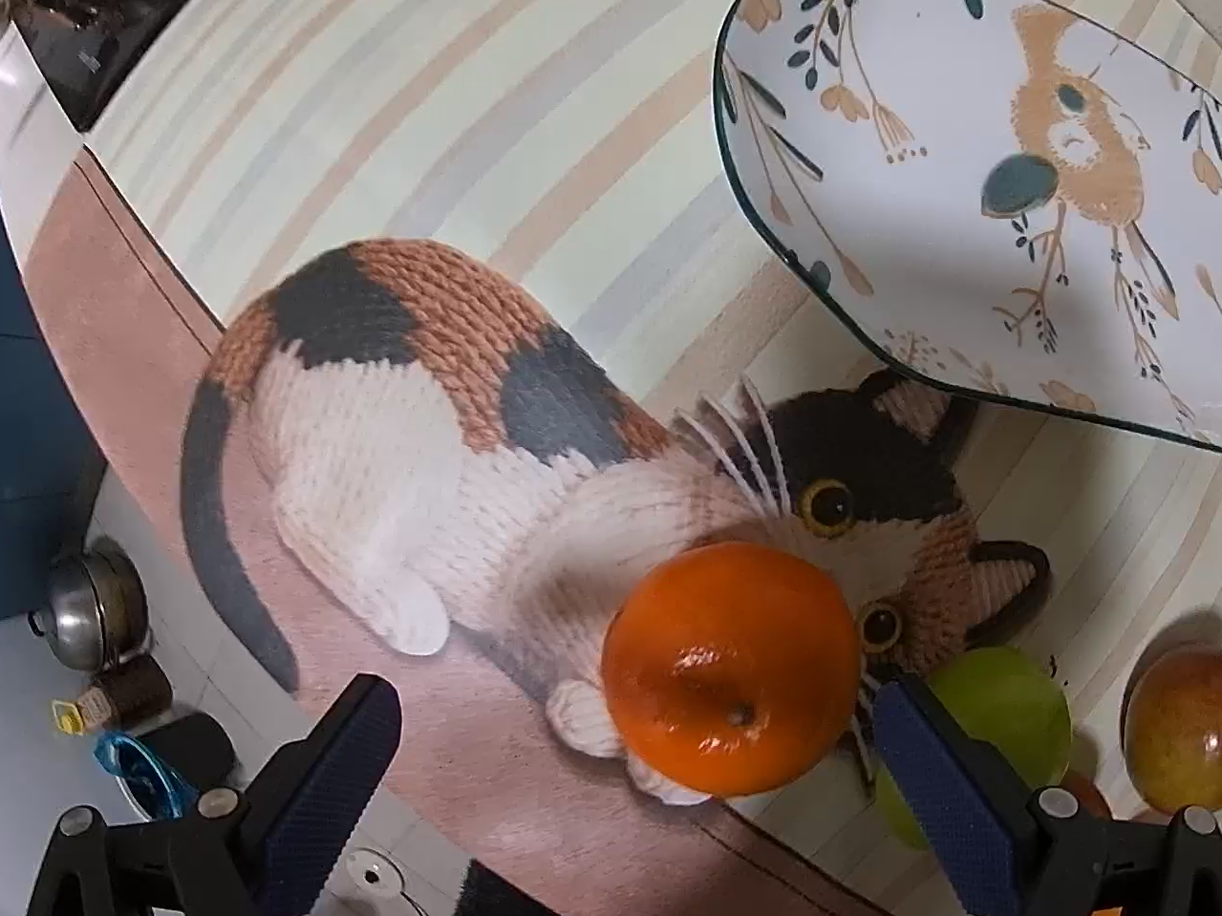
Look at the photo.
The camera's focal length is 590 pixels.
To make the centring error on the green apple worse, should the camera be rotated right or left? Left
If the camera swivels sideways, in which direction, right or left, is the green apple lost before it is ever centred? Left
